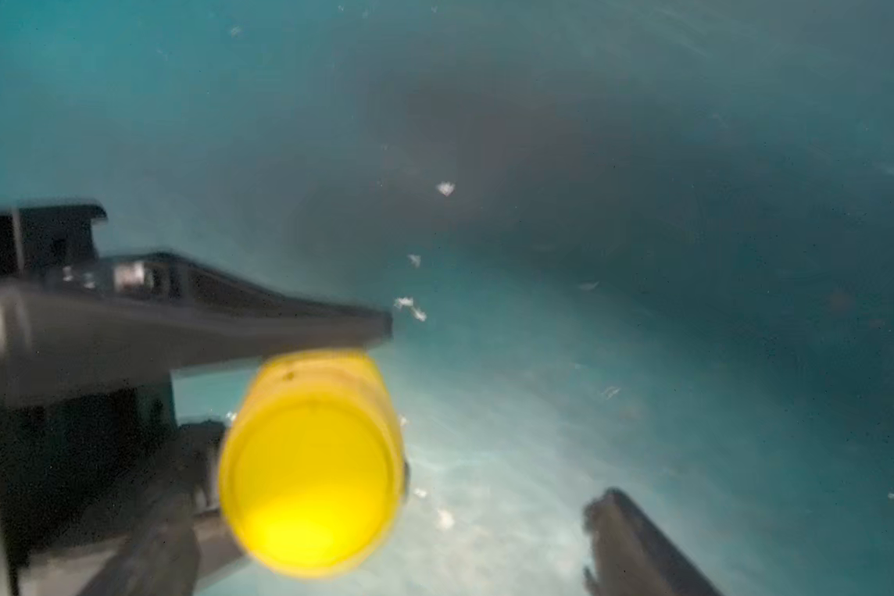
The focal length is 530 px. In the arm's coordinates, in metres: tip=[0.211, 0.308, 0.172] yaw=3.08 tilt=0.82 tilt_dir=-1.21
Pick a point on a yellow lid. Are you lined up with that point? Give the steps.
Yellow lid: at (311, 459)
Where the gripper would land if lowered vertically: (385, 534)
Error right in the image ~ -0.008 m
Error up in the image ~ 0.013 m
Image right, in the arm's axes = (cos(yaw), sin(yaw)) = (cos(3.08), sin(3.08)) = (-0.998, 0.062)
Image up, in the arm's axes = (-sin(yaw), cos(yaw)) = (-0.062, -0.998)
Move = error right * image right + error up * image up = -0.008 * (-0.998, 0.062) + 0.013 * (-0.062, -0.998) = (0.007, -0.013) m
Goal = tip + move = (0.211, 0.308) + (0.007, -0.013) = (0.218, 0.295) m
Distance to move = sqrt(0.007**2 + (-0.013)**2) = 0.015 m
Lined up (within 0.02 m)? 0.015 < 0.02, so yes
